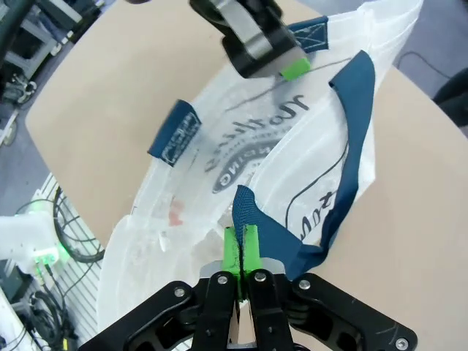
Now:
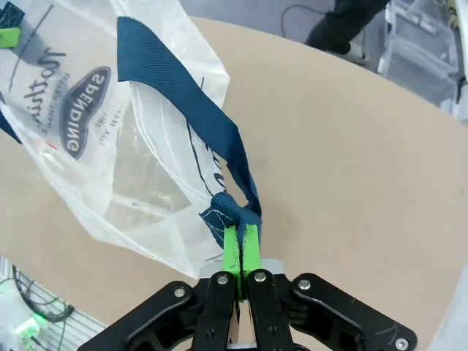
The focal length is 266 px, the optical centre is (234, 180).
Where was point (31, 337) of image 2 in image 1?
[46, 265]
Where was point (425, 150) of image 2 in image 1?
out of view
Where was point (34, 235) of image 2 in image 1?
[102, 175]
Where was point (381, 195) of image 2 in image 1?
[447, 273]
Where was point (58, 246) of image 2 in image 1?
[124, 196]
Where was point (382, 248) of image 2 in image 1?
[427, 321]
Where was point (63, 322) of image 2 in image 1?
[88, 266]
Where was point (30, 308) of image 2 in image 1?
[57, 238]
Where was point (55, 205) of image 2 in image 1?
[139, 155]
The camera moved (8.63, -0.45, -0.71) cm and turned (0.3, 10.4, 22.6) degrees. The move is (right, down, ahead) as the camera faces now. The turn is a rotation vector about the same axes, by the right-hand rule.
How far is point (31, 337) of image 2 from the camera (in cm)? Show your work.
Same point in image 1: (46, 265)
Lens distortion: too large to triangulate
Depth by eye ≈ 48.8 cm
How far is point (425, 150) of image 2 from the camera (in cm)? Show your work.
Same point in image 1: out of view, so can't triangulate
Depth by eye ≈ 40.3 cm
